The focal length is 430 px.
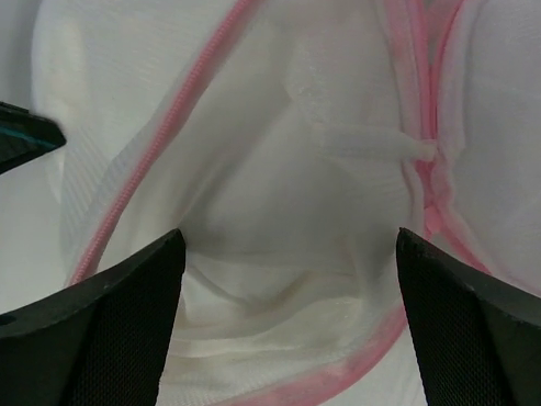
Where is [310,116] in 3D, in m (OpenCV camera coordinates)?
(0.015, -0.032, 0.156)

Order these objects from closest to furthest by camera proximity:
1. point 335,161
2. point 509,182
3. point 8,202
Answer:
point 335,161, point 509,182, point 8,202

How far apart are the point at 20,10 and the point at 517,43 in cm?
27.2

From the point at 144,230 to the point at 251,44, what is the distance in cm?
8.3

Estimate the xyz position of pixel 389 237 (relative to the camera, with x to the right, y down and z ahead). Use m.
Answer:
(0.044, 0.013, 0.157)

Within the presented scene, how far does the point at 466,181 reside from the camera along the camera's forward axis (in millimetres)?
182

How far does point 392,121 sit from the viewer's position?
0.16 meters

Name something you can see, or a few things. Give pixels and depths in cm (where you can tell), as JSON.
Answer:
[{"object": "bra", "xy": [296, 179], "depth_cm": 15.6}, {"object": "pink zip", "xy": [220, 58]}]

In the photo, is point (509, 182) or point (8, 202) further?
point (8, 202)

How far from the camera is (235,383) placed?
0.17 meters

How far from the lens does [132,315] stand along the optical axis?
0.10m

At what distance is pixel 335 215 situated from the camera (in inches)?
6.19

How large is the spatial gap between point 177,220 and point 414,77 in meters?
0.11

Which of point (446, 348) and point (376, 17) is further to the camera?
point (376, 17)

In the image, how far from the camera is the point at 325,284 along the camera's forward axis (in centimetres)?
16.2

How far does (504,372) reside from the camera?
0.07 metres

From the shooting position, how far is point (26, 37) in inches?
10.13
